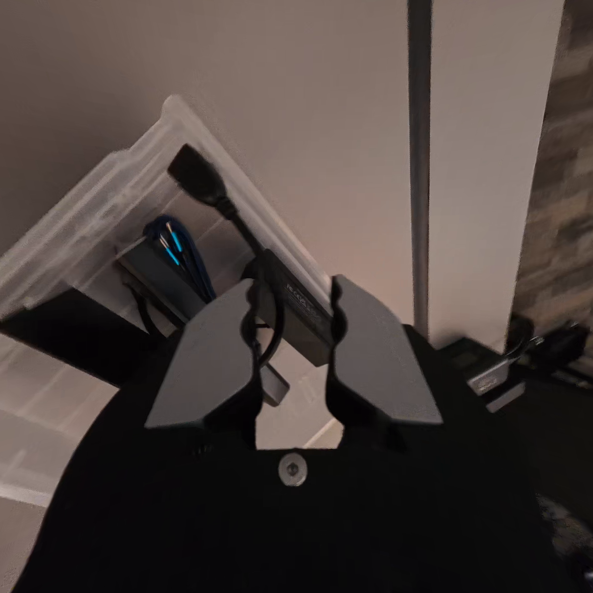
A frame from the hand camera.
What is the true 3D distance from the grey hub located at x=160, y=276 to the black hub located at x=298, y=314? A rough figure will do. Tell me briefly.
~4 inches
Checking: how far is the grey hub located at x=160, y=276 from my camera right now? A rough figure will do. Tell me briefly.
It's 7 inches away.
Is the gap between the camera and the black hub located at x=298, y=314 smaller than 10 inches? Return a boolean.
True
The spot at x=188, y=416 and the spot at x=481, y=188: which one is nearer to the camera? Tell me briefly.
The spot at x=188, y=416 sits closer.
